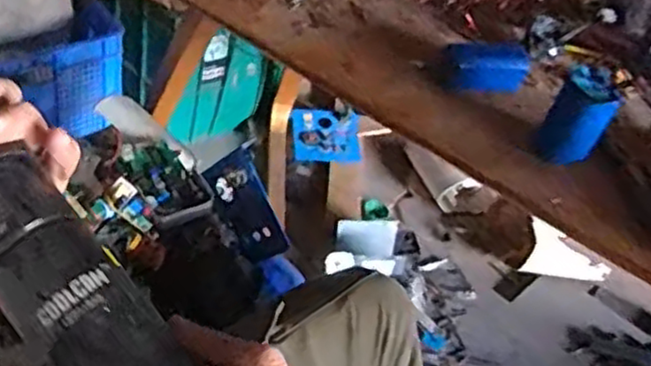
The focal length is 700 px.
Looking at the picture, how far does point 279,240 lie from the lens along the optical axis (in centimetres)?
99.4

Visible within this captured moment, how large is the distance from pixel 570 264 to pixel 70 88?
1.134 metres

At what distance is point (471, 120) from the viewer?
70.0 cm

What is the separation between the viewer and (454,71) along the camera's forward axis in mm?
718

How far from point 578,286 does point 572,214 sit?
1.104 meters

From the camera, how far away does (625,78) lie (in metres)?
0.802

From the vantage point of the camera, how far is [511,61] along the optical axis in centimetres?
71.1

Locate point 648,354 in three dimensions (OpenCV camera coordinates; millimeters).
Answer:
(626, 355, 1555)

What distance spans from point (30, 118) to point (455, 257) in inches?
57.81

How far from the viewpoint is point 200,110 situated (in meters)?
1.691

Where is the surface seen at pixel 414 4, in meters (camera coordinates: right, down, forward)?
(0.086, -0.190, 0.834)

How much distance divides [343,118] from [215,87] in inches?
14.03

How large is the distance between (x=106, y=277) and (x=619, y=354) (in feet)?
4.805

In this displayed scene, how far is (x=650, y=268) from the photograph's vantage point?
0.608 meters

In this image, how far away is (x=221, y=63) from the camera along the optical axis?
62.77 inches

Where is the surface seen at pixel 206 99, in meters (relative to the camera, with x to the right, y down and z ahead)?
(-0.291, -0.199, 1.679)

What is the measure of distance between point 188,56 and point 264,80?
61.8cm

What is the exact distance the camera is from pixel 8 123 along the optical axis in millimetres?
278
